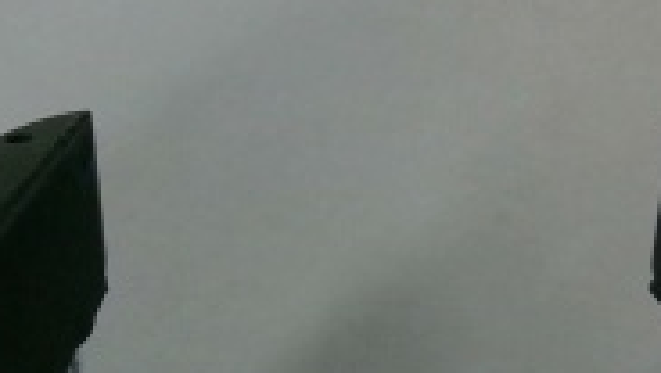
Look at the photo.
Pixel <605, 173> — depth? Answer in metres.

0.159 metres

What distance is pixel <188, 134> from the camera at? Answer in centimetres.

17.3 centimetres

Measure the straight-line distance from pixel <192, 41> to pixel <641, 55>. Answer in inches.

4.0 inches

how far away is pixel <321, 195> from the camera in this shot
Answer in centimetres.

16.4 centimetres

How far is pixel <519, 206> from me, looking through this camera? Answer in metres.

0.159 metres

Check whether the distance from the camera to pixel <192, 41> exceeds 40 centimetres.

No

